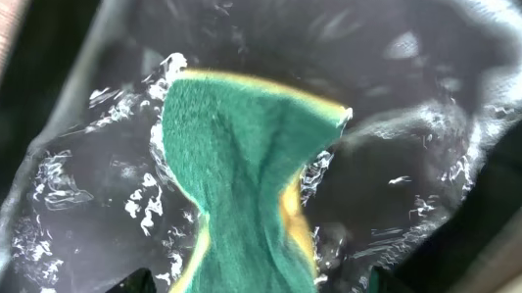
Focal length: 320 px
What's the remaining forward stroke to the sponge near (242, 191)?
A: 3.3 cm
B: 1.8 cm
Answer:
A: 3.3 cm
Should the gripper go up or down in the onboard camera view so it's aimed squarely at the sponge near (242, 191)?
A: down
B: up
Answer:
B: up
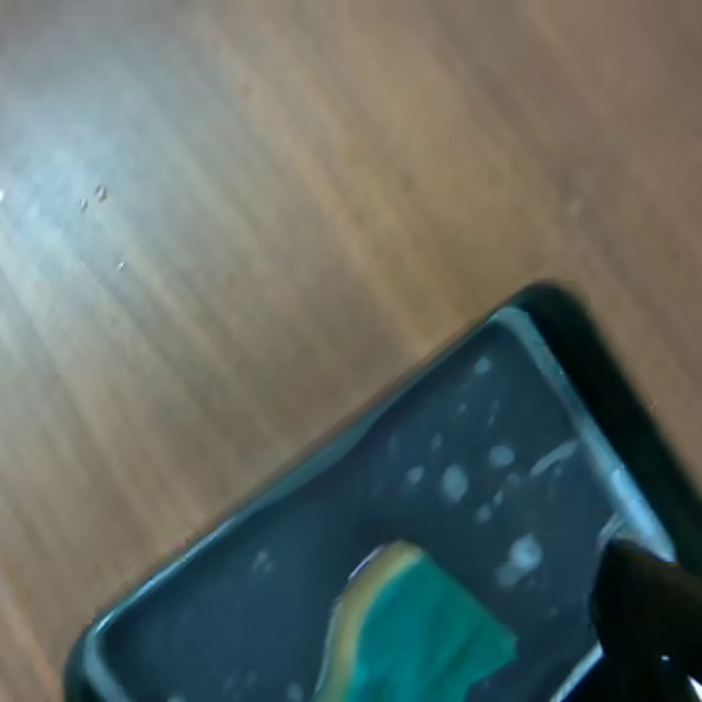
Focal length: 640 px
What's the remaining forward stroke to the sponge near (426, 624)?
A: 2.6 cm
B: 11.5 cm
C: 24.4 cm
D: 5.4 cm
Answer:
B: 11.5 cm
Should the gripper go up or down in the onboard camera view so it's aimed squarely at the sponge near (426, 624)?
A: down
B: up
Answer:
A: down
